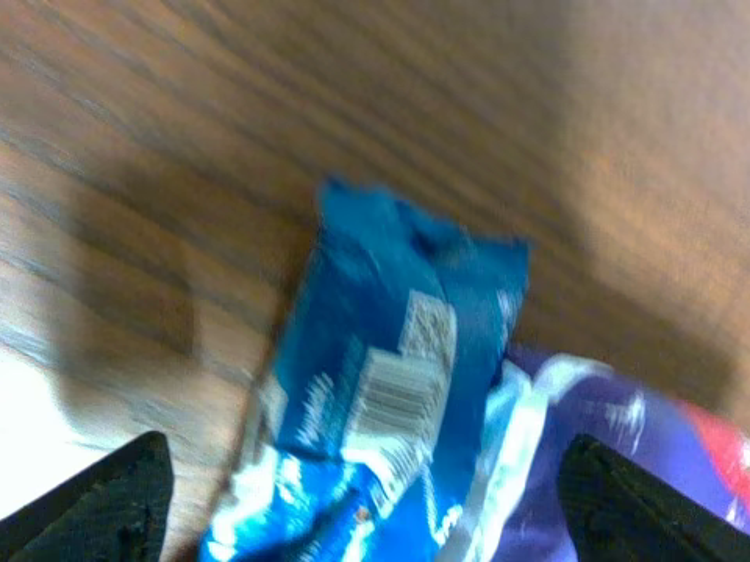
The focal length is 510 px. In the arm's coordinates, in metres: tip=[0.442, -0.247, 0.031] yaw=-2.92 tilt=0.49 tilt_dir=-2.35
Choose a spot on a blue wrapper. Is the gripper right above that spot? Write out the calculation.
Blue wrapper: pixel (350, 481)
Where the gripper would land: (348, 448)
Gap right in the picture ≈ 0.003 m
Gap up in the picture ≈ -0.010 m
Picture right, in the arm's axes = (cos(yaw), sin(yaw)) = (cos(-2.92), sin(-2.92)) = (-0.976, -0.220)
Picture up, in the arm's axes = (-sin(yaw), cos(yaw)) = (0.220, -0.976)
Move = gap right * picture right + gap up * picture up = 0.003 * (-0.976, -0.220) + (-0.010) * (0.220, -0.976) = (-0.005, 0.009) m
Goal = tip + move = (0.442, -0.247) + (-0.005, 0.009) = (0.437, -0.238) m
Length of the move = sqrt((-0.005)^2 + 0.009^2) = 0.010 m
Lined up (within 0.02 m)? 0.010 < 0.02, so yes
